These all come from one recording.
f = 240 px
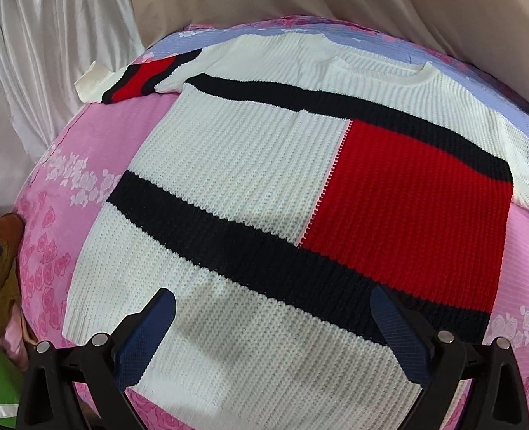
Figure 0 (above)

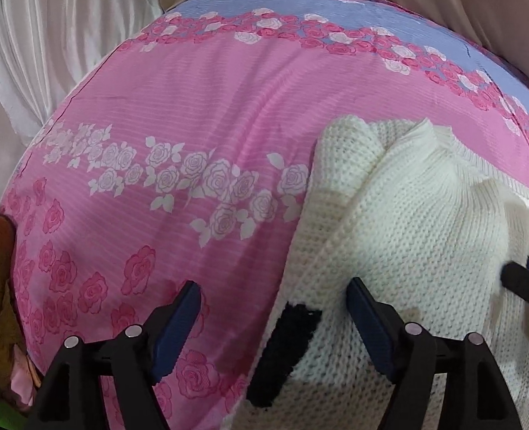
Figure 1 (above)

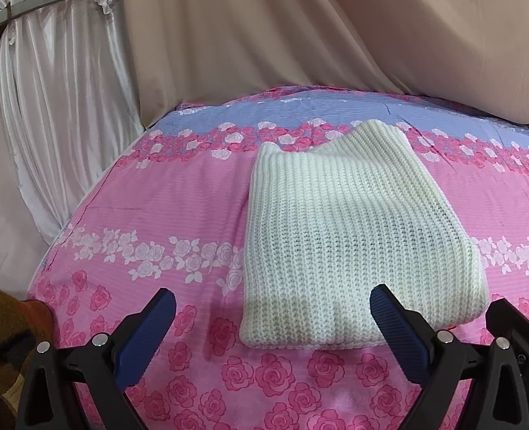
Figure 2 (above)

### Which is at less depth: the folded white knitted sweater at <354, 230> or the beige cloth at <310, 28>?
folded white knitted sweater

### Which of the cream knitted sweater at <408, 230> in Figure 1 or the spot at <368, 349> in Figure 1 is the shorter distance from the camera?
spot at <368, 349> in Figure 1

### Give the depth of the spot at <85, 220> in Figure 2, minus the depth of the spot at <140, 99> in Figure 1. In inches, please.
5

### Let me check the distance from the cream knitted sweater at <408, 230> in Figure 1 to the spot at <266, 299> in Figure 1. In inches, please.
4

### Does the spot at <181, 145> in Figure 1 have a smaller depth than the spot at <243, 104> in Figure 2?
Yes.

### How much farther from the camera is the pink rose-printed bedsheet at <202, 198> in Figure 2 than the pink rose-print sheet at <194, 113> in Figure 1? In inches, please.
6

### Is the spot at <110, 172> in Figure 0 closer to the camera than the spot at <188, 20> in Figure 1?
Yes.

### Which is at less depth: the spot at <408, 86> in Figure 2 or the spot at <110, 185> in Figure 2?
spot at <110, 185> in Figure 2

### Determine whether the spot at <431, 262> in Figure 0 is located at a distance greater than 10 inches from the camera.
No.

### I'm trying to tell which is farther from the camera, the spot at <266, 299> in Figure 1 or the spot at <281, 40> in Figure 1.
spot at <281, 40> in Figure 1

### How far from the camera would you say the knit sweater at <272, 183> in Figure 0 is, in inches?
8

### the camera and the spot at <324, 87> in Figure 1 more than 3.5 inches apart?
Yes.

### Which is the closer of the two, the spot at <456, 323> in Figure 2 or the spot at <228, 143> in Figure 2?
spot at <456, 323> in Figure 2

